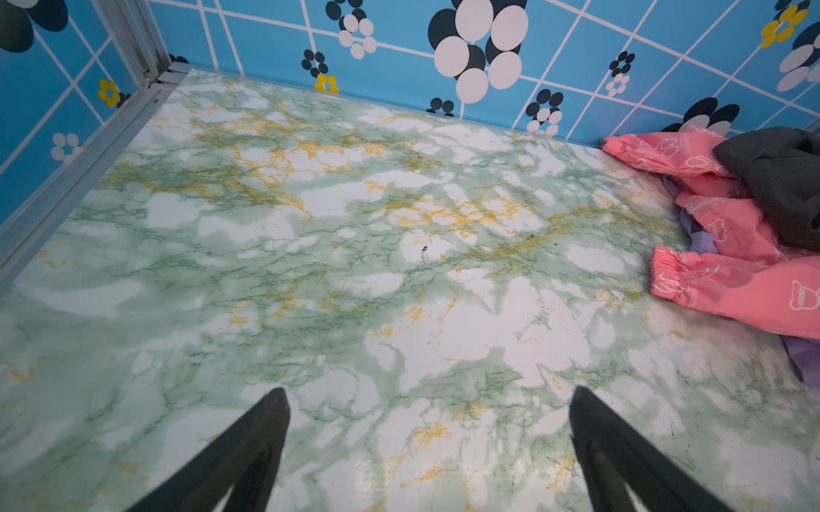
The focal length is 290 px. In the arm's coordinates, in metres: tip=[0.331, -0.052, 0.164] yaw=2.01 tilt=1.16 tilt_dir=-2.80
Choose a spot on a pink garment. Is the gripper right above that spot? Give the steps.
Pink garment: at (756, 283)
Going straight down, the gripper lands at: (376, 449)
Error right in the picture ~ 0.389 m
Error up in the picture ~ 0.137 m
Picture right, in the arm's axes = (cos(yaw), sin(yaw)) = (cos(2.01), sin(2.01)) = (-0.425, 0.905)
Picture up, in the arm's axes = (-sin(yaw), cos(yaw)) = (-0.905, -0.425)
Move = error right * picture right + error up * picture up = 0.389 * (-0.425, 0.905) + 0.137 * (-0.905, -0.425) = (-0.289, 0.294) m
Goal = tip + move = (0.331, -0.052) + (-0.289, 0.294) = (0.042, 0.242) m
Length of the move = sqrt((-0.289)**2 + 0.294**2) = 0.412 m
Lined up (within 0.02 m)? 0.412 >= 0.02, so no
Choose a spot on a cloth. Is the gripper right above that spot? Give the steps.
Cloth: at (701, 276)
Going straight down, the gripper lands at: (376, 449)
Error right in the picture ~ 0.371 m
Error up in the picture ~ 0.162 m
Picture right, in the arm's axes = (cos(yaw), sin(yaw)) = (cos(2.01), sin(2.01)) = (-0.425, 0.905)
Picture up, in the arm's axes = (-sin(yaw), cos(yaw)) = (-0.905, -0.425)
Move = error right * picture right + error up * picture up = 0.371 * (-0.425, 0.905) + 0.162 * (-0.905, -0.425) = (-0.304, 0.267) m
Goal = tip + move = (0.331, -0.052) + (-0.304, 0.267) = (0.027, 0.215) m
Length of the move = sqrt((-0.304)**2 + 0.267**2) = 0.405 m
Lined up (within 0.02 m)? 0.405 >= 0.02, so no
